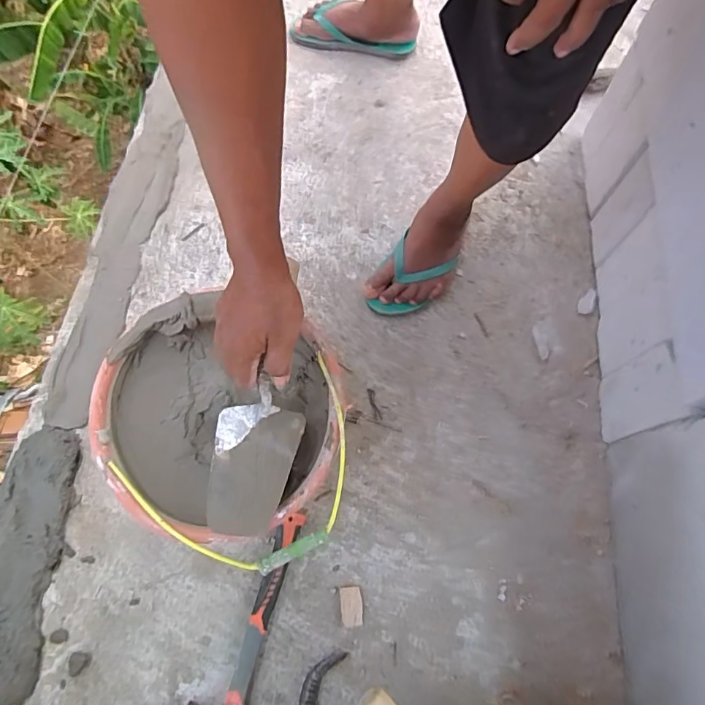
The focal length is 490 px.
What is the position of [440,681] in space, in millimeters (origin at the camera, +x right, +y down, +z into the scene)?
(114, 423, 624)

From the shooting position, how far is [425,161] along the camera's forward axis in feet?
3.016

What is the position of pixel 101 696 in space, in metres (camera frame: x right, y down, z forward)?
(-0.318, 0.436, 0.616)

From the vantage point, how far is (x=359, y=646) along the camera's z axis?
63.7 cm

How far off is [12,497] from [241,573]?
337mm

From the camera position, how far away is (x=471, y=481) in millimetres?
701

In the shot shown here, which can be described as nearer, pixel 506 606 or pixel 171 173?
pixel 506 606

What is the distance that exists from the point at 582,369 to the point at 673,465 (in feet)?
0.753

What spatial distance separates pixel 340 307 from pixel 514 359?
29.3cm

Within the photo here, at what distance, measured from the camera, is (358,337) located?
31.10 inches

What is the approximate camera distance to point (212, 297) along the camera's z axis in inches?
23.61

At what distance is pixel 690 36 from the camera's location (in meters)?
0.612

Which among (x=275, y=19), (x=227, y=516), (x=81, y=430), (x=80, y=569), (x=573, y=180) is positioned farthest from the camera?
(x=573, y=180)

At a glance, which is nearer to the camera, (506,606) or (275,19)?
(275,19)

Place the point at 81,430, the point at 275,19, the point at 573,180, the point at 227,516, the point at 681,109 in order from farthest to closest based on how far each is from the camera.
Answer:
the point at 573,180 → the point at 81,430 → the point at 681,109 → the point at 227,516 → the point at 275,19

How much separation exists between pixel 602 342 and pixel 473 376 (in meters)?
0.213

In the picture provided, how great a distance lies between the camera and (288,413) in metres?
0.536

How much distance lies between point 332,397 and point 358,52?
79.6cm

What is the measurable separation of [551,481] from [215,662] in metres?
0.519

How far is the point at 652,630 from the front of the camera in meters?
0.566

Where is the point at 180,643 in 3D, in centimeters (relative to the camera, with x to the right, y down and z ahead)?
(-22.6, 38.2, 63.8)

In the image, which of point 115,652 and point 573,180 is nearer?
point 115,652

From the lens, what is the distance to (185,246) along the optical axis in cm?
85.0
